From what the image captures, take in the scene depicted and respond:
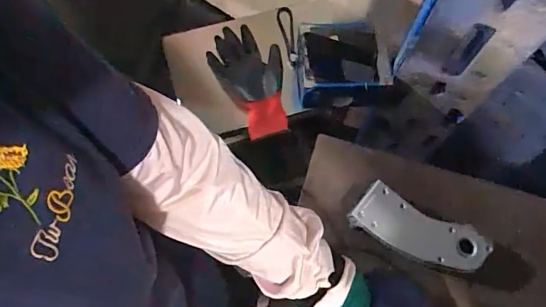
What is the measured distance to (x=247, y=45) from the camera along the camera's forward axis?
82.7cm

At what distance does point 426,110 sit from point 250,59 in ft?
1.081

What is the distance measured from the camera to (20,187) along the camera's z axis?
0.200 metres

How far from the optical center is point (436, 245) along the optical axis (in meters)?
0.588

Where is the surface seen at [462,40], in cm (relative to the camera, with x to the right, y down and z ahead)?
(26.8, -15.9, 63.2)

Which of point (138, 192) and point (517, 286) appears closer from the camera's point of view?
point (138, 192)

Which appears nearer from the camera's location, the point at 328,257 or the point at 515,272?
the point at 328,257

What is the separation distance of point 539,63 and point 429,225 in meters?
0.424

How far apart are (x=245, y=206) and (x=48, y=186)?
18.4cm

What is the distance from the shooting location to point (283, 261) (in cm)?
39.7

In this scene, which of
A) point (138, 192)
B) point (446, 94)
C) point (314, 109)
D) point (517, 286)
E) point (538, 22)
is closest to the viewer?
point (138, 192)

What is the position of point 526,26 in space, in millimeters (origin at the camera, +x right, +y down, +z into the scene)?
(316, -158, 557)

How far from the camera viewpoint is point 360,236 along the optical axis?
62.6 cm

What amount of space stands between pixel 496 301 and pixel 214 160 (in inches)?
18.57

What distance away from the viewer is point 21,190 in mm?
200

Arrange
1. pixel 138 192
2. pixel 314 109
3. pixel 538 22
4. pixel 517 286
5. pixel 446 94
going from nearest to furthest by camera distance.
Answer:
1. pixel 138 192
2. pixel 538 22
3. pixel 517 286
4. pixel 446 94
5. pixel 314 109

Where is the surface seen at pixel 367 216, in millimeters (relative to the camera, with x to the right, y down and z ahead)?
(125, 83, 592)

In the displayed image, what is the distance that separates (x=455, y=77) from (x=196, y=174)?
500 mm

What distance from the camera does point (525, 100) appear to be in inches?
34.81

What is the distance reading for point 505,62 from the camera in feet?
2.034

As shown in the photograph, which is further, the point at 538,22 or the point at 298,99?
the point at 298,99

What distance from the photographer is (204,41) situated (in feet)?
2.723
